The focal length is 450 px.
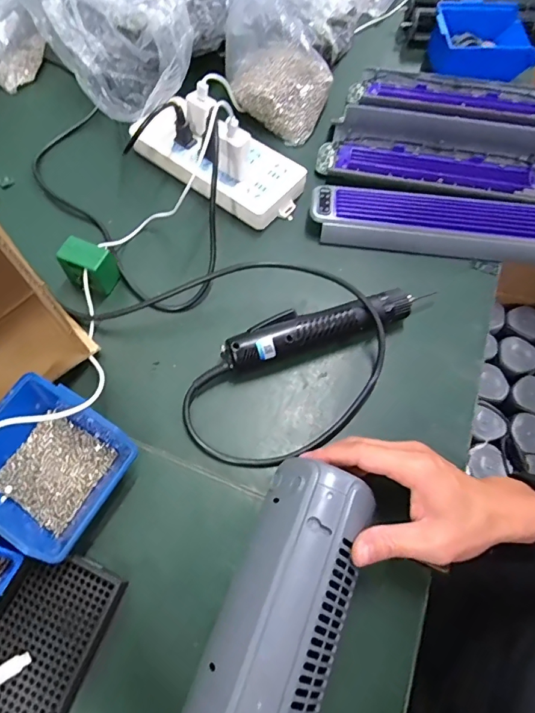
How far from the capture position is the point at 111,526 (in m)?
0.396

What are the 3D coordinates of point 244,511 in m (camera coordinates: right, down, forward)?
(-0.022, 0.138, 0.407)

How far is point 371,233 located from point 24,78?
58.7 cm

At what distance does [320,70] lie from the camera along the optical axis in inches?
23.70

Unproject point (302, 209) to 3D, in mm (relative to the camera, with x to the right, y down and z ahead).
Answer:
(42, -185, 553)

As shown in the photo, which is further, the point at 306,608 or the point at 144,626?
the point at 144,626

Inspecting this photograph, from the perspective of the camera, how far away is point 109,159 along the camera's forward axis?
59.5 centimetres

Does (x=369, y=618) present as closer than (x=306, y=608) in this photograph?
No

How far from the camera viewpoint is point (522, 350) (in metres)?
0.984

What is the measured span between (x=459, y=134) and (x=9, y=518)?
67.0cm

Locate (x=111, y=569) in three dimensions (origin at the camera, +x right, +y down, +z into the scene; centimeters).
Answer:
(-13.4, 18.1, 38.1)

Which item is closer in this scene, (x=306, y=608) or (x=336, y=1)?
(x=306, y=608)

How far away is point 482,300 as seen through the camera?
1.680 ft

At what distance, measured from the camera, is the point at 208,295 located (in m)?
0.497

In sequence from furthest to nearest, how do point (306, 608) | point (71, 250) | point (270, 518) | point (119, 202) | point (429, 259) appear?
point (119, 202) > point (429, 259) > point (71, 250) > point (270, 518) > point (306, 608)

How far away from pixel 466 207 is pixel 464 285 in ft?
0.354

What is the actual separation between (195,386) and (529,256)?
41.8cm

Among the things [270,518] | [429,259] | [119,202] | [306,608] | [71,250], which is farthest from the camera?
[119,202]

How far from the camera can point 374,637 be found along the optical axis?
0.406m

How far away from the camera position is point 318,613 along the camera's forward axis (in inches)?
12.20

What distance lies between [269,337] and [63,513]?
0.245 meters

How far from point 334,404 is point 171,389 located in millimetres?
164

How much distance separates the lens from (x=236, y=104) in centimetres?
60.5
